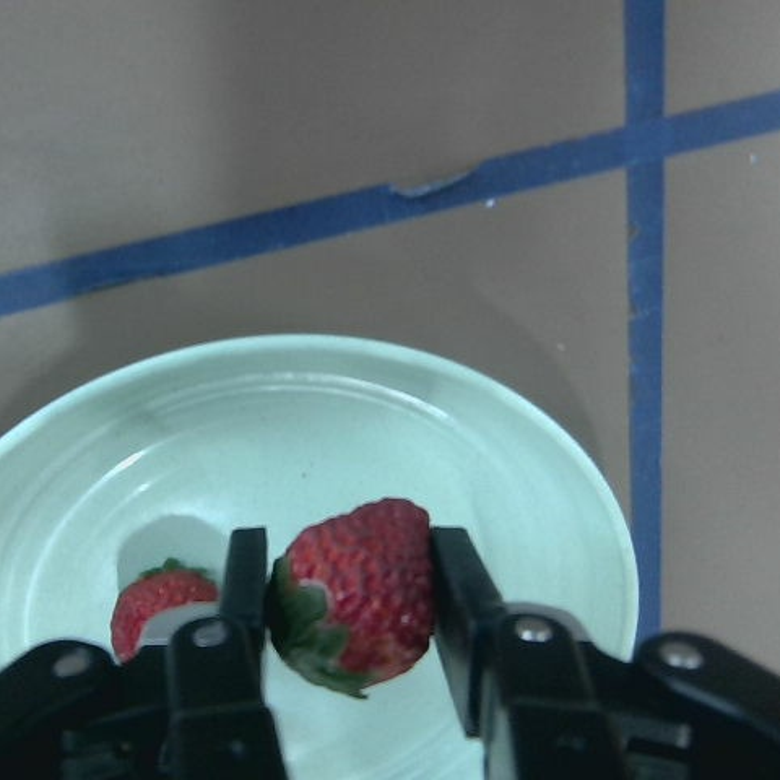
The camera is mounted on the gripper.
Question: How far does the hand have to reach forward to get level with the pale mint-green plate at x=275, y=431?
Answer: approximately 0.034 metres

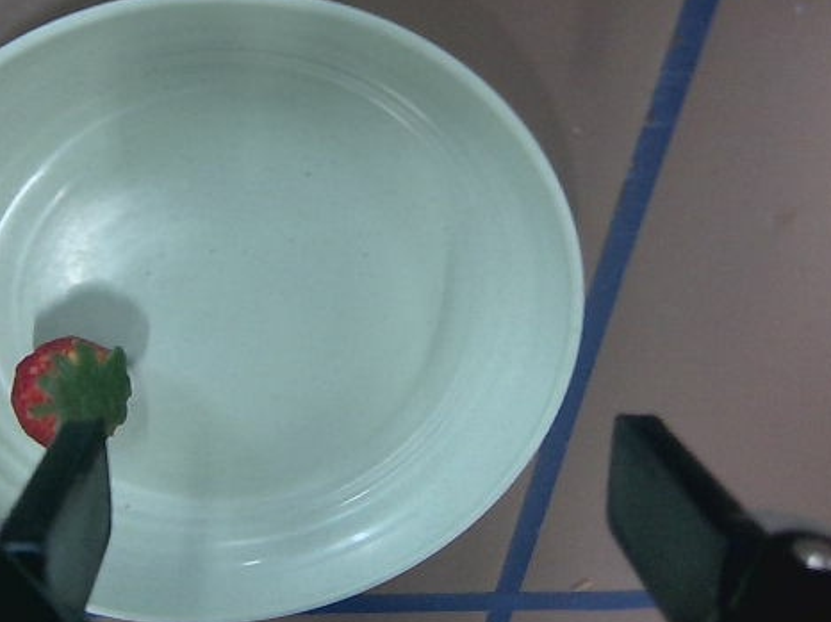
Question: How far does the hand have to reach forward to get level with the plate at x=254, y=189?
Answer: approximately 0.073 metres

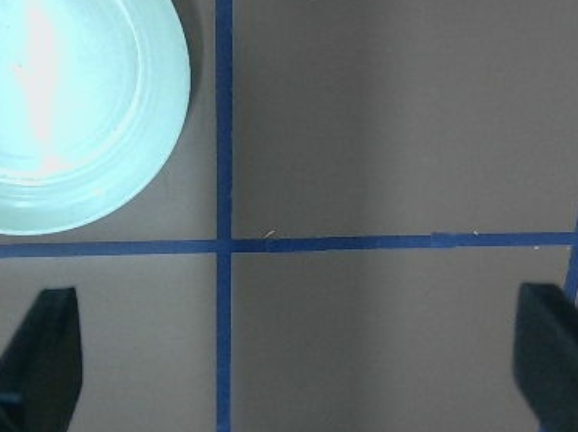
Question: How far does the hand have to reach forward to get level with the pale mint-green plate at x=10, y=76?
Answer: approximately 0.267 metres

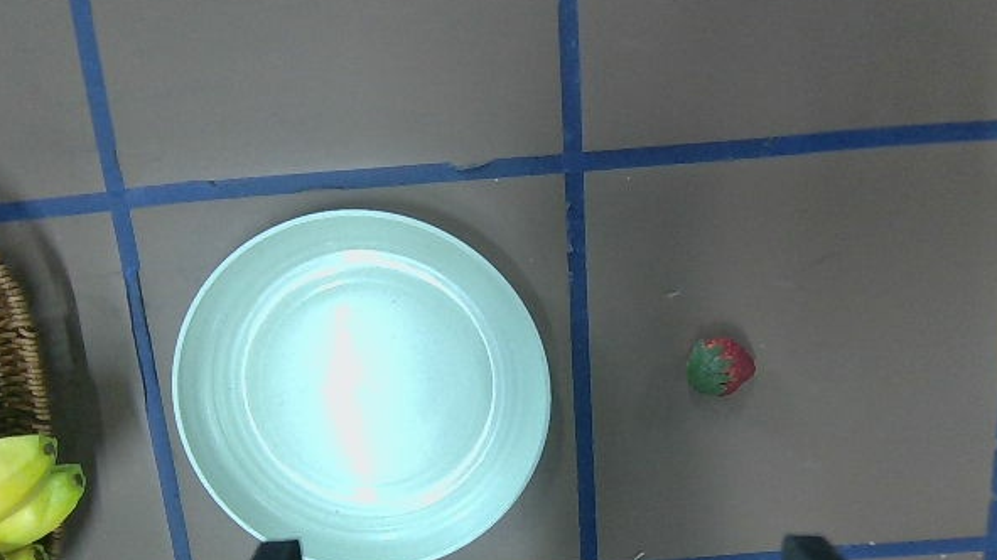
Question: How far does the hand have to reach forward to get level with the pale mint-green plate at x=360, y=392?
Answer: approximately 0.270 metres

